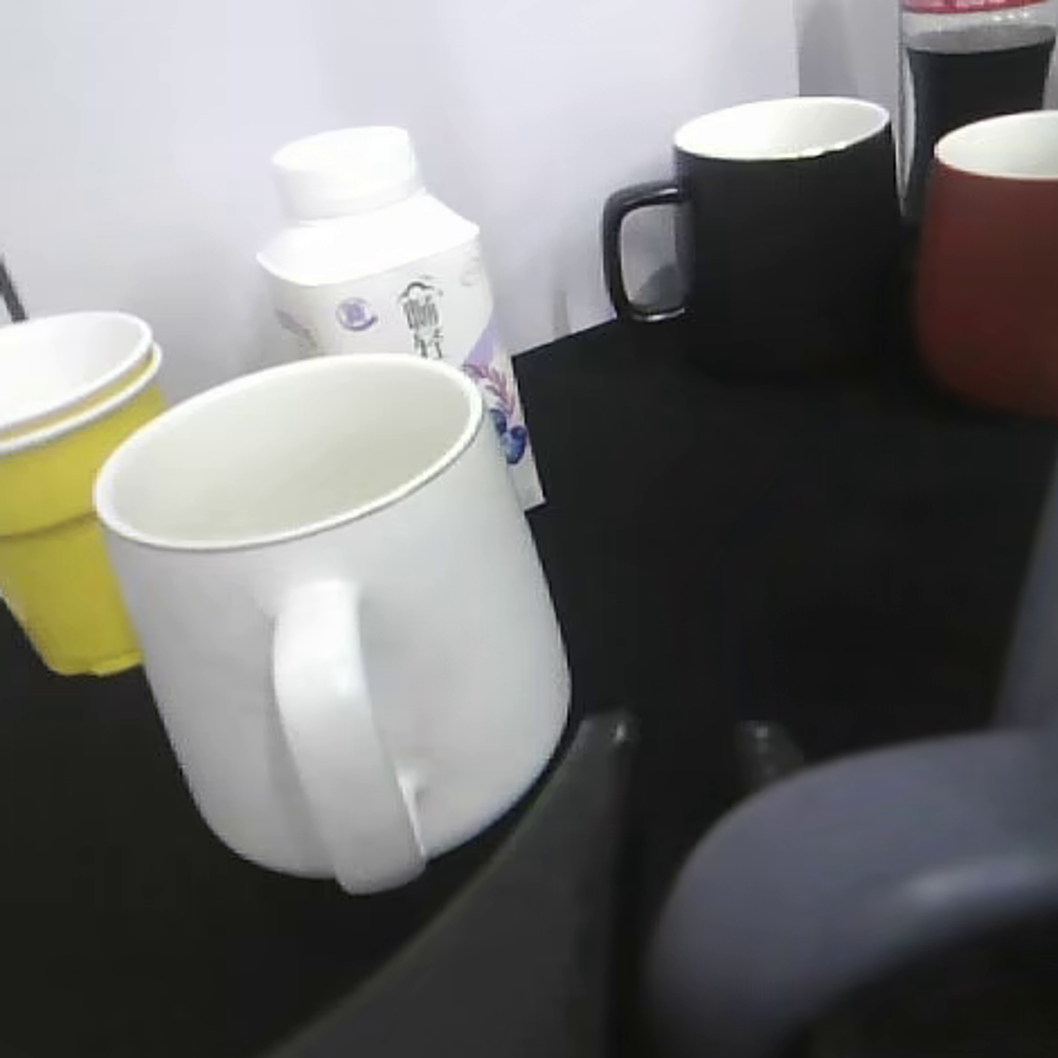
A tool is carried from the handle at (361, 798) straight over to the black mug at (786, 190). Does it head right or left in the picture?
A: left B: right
B: right

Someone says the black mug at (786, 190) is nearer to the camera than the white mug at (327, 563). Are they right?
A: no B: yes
A: no

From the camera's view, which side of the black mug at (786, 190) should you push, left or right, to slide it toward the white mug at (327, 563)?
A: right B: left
A: right

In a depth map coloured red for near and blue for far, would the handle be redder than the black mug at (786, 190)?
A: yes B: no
A: yes

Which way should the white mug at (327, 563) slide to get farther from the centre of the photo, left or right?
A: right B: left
B: left

